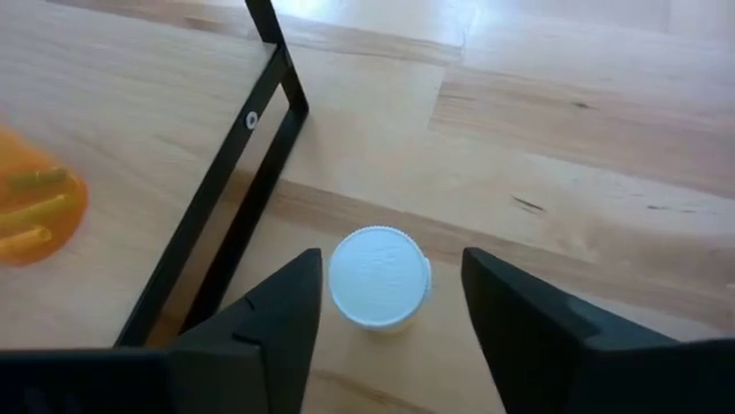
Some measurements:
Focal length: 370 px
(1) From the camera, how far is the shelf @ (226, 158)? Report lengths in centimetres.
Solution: About 14 centimetres
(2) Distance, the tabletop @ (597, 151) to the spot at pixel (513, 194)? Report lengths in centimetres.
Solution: About 4 centimetres
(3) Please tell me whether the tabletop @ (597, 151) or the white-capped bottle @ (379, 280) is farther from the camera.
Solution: The tabletop
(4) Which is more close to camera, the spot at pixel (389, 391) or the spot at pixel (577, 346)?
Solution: The spot at pixel (577, 346)
